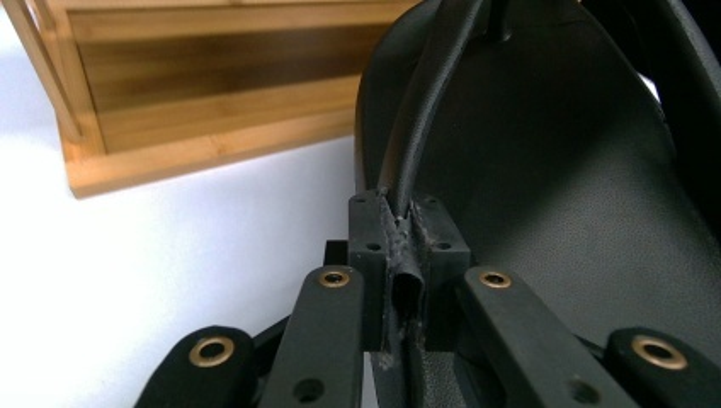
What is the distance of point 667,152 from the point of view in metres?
0.193

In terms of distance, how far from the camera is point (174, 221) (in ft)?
0.658

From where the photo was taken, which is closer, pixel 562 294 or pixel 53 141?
pixel 562 294

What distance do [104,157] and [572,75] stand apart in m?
0.273

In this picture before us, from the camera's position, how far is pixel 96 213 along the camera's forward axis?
7.63 inches

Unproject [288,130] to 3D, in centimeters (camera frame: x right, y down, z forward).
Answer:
(-5.0, -5.2, 25.7)

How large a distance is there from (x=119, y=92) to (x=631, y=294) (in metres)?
0.318

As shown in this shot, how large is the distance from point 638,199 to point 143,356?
0.238m

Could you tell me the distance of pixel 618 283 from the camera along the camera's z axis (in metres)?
0.158

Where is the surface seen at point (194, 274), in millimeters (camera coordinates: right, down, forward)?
(-83, 35, 183)

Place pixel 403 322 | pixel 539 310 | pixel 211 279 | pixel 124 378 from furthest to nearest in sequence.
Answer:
pixel 211 279
pixel 124 378
pixel 403 322
pixel 539 310

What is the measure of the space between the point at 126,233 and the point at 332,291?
16.8 cm

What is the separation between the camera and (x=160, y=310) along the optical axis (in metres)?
0.169

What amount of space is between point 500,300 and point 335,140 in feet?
0.725

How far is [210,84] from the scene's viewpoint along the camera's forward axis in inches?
10.98

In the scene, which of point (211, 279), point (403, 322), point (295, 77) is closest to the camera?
point (403, 322)

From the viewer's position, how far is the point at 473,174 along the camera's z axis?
177 mm

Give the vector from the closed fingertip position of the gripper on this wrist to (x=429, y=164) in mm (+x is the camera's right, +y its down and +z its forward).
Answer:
(23, -27, 62)

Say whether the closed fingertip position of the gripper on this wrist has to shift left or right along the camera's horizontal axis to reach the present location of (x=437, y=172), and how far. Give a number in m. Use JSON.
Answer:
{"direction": "right", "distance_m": 0.027}

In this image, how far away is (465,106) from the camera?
19.7cm

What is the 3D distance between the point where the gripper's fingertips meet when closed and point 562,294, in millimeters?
87

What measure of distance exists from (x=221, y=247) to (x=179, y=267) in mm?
23

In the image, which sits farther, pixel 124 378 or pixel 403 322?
pixel 124 378

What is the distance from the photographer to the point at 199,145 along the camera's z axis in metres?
0.230

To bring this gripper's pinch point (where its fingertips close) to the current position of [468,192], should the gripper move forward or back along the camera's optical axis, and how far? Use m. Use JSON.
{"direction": "forward", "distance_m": 0.058}

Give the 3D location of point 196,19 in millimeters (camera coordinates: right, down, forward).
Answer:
(-151, -169, 336)

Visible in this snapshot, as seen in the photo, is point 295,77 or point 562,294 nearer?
point 562,294
